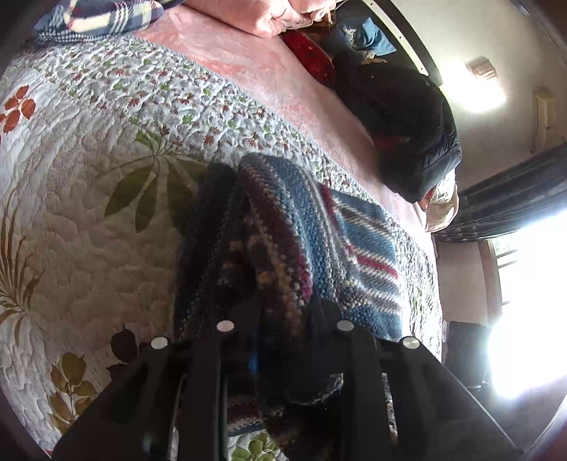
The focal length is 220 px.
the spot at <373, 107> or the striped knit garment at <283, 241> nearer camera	The striped knit garment at <283, 241>
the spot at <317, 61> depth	51.6 centimeters
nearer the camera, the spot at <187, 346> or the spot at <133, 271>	The spot at <187, 346>
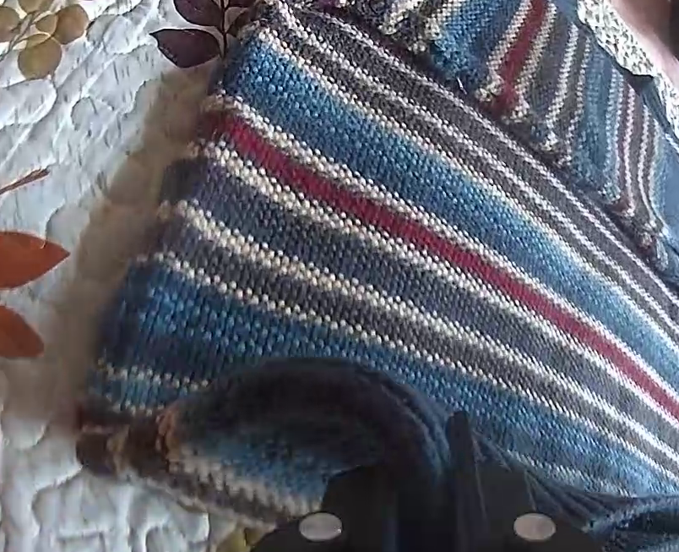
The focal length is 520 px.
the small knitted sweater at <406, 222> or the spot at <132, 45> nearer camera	The spot at <132, 45>
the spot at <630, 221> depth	35.0 centimeters
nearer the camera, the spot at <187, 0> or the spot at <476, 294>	The spot at <187, 0>
